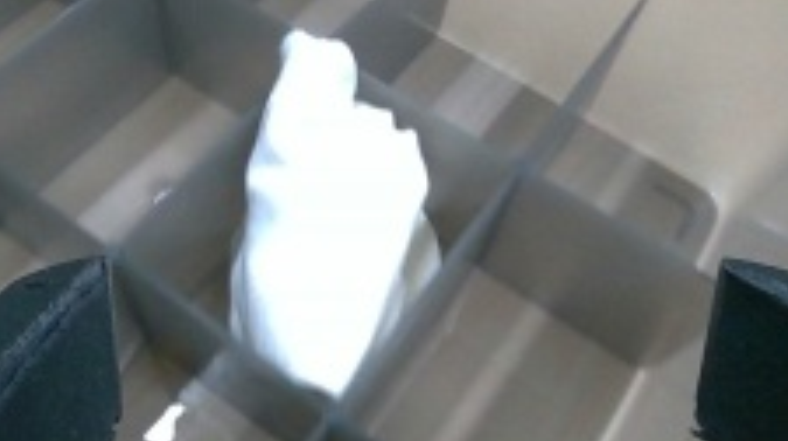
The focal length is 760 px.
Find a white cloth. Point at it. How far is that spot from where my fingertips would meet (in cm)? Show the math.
Where the fingertips would meet: at (408, 299), depth: about 11.4 cm
White cloth: at (341, 253), depth: about 16.7 cm
Ahead = object depth - fingertip depth = 16.7 - 11.4 = 5.3 cm
Right of the fingertips: about -1.0 cm
Down from the fingertips: about -0.6 cm
Distance = sqrt(ahead^2 + right^2 + down^2) = sqrt(5.3^2 + (-1.0)^2 + (-0.6)^2) = 5.4 cm
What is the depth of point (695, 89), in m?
0.220
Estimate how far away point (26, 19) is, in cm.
26.1
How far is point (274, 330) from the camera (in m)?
0.160
